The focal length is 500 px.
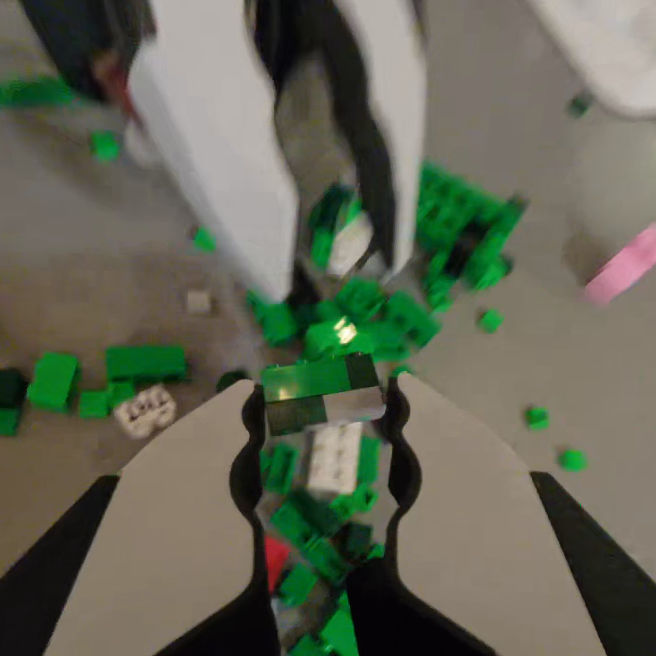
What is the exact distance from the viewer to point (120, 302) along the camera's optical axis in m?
0.184

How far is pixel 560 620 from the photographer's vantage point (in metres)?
0.061

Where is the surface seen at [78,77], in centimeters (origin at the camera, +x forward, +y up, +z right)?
(13.6, 5.7, -6.0)

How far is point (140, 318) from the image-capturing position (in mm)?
183

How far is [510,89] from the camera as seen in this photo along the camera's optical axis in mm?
343

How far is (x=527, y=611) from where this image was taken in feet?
0.204

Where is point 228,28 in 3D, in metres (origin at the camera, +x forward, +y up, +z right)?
(0.119, 0.059, -0.020)

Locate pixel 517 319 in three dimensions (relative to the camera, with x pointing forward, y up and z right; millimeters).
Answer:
(242, 0, 90)

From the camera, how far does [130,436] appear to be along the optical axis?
0.519 feet

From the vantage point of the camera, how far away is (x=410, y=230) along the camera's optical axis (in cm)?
15.2

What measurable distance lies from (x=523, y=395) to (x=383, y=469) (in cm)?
7.9

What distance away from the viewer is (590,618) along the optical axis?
6.1 cm

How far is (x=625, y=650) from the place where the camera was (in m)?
0.057
